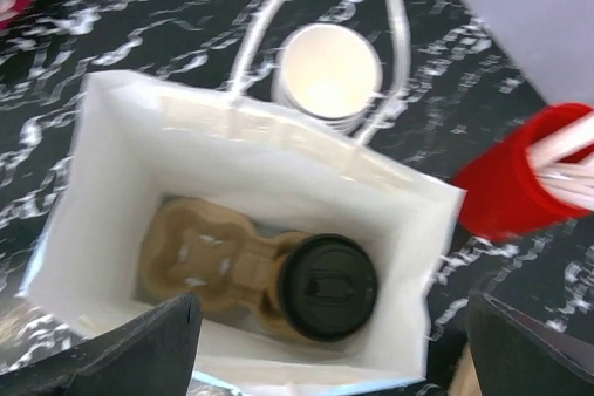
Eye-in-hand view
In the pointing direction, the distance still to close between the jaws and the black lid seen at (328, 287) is 5 inches.
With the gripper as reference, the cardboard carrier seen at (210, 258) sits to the left.
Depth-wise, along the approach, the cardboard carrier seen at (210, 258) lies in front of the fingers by 9 inches.
